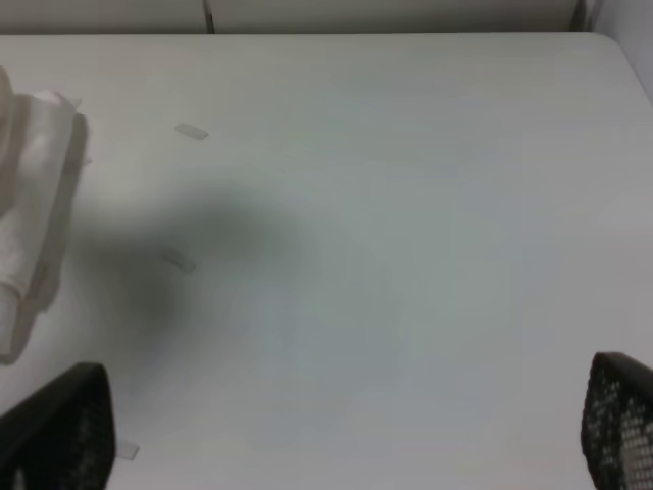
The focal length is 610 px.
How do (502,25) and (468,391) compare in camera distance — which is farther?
(502,25)

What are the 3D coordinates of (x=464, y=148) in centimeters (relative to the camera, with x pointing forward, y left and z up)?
(54.1, -12.3, 8.8)

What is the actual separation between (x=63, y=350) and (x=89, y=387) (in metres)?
0.334

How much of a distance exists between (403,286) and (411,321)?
0.030 metres

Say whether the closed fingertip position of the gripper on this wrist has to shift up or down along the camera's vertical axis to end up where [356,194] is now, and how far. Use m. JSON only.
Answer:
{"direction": "up", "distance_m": 0.075}

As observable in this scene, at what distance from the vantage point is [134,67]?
2.076 feet

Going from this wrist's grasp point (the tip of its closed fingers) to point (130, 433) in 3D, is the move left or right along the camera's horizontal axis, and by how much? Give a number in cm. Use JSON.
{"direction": "left", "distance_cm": 12.3}

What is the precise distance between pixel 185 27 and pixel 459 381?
50.6 centimetres

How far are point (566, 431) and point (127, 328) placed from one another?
29.0 cm

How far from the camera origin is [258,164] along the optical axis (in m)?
0.533

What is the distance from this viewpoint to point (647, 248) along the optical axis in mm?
464

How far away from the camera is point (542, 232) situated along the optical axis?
47.6cm

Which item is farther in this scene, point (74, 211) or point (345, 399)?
point (74, 211)

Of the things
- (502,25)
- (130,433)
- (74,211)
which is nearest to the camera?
(130,433)

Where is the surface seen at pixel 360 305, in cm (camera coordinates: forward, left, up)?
(43.3, -2.6, -4.0)

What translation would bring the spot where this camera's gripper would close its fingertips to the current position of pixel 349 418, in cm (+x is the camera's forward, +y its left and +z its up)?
(26.0, -1.1, -7.4)

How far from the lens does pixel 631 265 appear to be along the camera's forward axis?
0.453m

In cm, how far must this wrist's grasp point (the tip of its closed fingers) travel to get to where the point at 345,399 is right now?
27.6

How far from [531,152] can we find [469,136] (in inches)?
2.14

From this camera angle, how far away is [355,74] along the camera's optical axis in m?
0.618

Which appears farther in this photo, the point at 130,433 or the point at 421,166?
the point at 421,166

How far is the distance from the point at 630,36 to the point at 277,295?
0.468 metres

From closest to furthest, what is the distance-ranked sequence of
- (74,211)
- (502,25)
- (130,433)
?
(130,433), (74,211), (502,25)

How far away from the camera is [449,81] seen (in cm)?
60.7

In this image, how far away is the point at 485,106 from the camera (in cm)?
57.9

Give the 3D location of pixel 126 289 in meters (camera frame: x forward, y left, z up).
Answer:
(0.447, 0.144, -0.030)

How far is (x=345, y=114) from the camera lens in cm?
57.7
